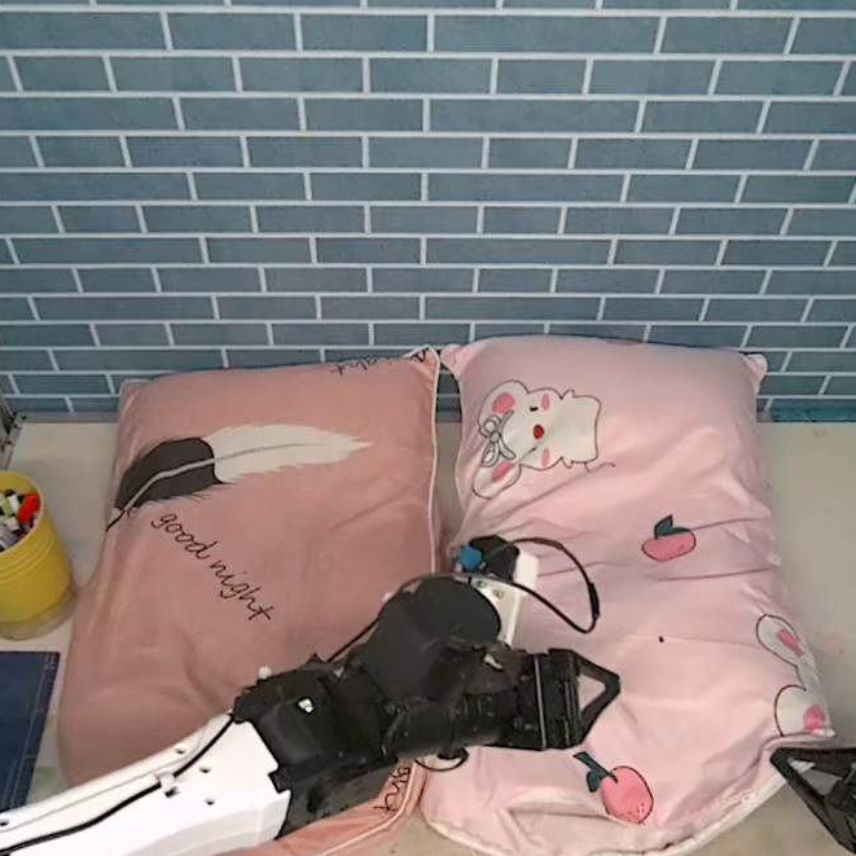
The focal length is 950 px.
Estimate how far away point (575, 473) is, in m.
1.029
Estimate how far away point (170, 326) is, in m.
1.171
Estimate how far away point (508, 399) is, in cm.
108.0
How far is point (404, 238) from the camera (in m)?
1.070
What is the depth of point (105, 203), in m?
1.033
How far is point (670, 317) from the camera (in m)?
1.149
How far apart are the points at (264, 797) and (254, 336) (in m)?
0.765
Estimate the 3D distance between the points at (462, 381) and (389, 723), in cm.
68.2
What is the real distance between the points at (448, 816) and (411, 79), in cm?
69.8
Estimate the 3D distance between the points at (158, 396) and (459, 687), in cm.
72.3
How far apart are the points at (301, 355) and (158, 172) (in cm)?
27.9
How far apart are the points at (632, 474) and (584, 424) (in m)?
0.077
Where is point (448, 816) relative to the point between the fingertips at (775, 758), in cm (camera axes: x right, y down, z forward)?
-25.4, 8.1, 10.8
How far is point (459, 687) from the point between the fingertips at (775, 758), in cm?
32.3
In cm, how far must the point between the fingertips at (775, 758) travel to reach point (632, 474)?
36.2
